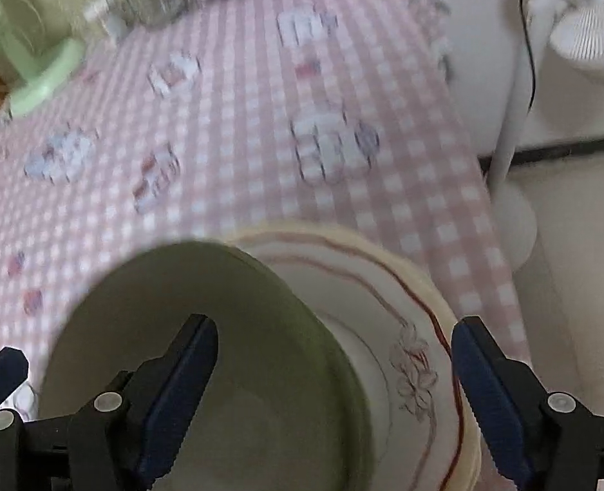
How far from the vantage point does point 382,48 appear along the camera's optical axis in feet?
1.062

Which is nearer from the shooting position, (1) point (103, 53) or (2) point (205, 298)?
(2) point (205, 298)

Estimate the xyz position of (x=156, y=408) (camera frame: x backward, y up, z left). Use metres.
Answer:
(-0.077, -0.035, 0.032)

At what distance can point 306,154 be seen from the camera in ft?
0.951

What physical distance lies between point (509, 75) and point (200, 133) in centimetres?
67.0

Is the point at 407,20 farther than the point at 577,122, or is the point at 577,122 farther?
the point at 577,122

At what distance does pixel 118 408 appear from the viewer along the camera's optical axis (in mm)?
75

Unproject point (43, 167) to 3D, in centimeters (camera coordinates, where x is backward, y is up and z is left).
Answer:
(-39.9, 8.7, 31.4)

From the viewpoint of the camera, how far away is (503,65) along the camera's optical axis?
2.164 feet

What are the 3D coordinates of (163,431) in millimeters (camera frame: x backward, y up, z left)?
(-77, -41, 31)

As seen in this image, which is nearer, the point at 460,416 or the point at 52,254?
the point at 460,416

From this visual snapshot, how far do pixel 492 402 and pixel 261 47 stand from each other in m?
0.386

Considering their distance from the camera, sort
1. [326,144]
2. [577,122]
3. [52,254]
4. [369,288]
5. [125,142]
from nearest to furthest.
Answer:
[369,288] → [326,144] → [52,254] → [125,142] → [577,122]

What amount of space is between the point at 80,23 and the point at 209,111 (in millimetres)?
437

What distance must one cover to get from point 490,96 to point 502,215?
0.326 metres

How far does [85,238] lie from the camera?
0.322 metres

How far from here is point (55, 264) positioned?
32.0 cm

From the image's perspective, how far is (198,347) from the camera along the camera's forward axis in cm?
10.1

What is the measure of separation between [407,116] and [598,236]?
0.917 metres

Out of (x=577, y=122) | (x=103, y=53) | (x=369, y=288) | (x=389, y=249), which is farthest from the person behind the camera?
(x=577, y=122)

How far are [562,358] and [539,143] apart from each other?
560mm

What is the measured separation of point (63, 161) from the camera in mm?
388

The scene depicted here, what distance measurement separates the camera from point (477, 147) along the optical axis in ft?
2.939
